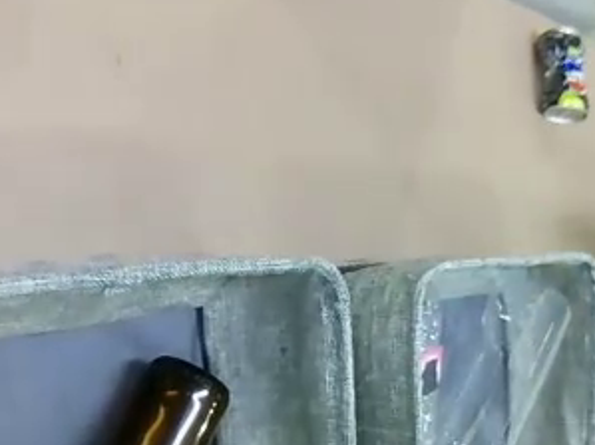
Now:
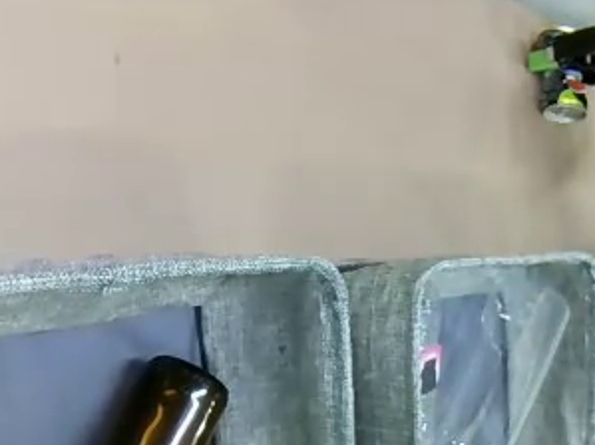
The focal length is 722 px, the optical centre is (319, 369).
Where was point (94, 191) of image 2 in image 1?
[95, 192]
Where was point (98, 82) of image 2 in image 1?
[99, 83]
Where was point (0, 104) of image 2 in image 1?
[2, 105]
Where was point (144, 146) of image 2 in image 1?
[145, 146]
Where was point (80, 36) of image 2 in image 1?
[81, 37]
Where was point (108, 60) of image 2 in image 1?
[109, 61]
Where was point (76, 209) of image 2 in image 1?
[77, 210]
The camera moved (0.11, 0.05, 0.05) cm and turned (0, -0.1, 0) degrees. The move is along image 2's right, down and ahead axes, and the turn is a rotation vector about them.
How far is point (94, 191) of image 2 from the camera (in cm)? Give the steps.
Match in image 1: (95, 192)
Lens distortion: too large to triangulate
Depth by eye ≈ 42.2 cm
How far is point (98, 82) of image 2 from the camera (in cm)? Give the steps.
Match in image 1: (99, 83)
Lens distortion: too large to triangulate
Depth by eye ≈ 42.1 cm
